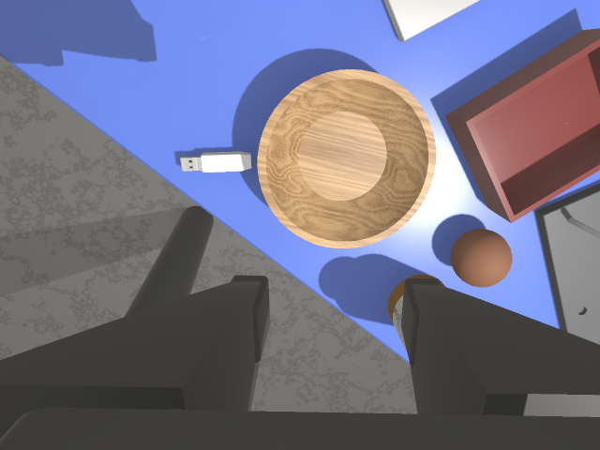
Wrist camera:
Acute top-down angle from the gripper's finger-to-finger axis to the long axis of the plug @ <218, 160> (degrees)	1°
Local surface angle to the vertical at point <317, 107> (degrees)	45°
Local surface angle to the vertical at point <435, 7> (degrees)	90°
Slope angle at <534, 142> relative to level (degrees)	0°
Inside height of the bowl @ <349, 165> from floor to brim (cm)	2.3 cm
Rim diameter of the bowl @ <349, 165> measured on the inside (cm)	9.7 cm
